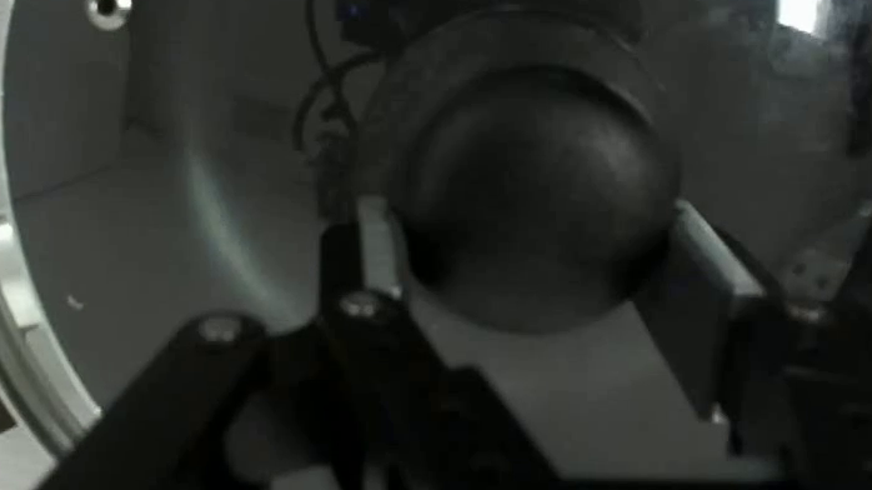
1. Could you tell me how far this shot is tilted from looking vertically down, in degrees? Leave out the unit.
17
